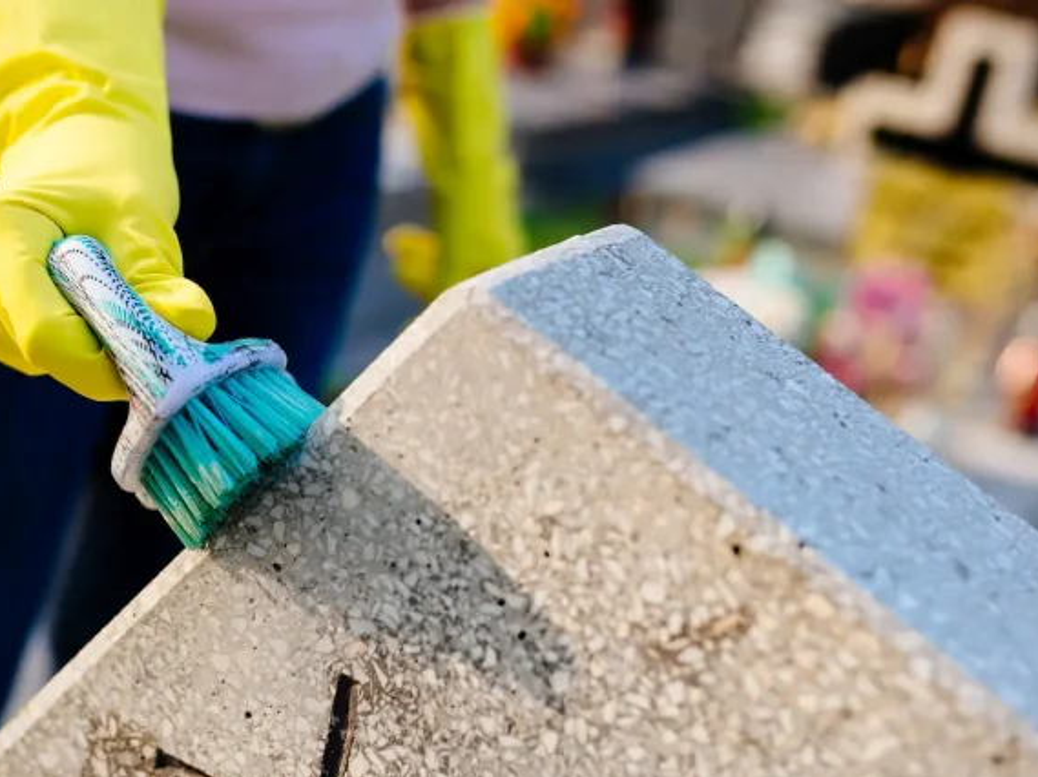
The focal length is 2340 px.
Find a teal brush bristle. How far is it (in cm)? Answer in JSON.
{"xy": [225, 447], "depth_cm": 108.2}
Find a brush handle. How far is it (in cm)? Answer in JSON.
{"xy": [145, 352], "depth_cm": 107.1}
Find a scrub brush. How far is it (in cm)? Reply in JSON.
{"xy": [185, 400], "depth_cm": 107.7}
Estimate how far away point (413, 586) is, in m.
1.093
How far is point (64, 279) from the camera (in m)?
1.113
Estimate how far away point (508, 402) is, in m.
1.049
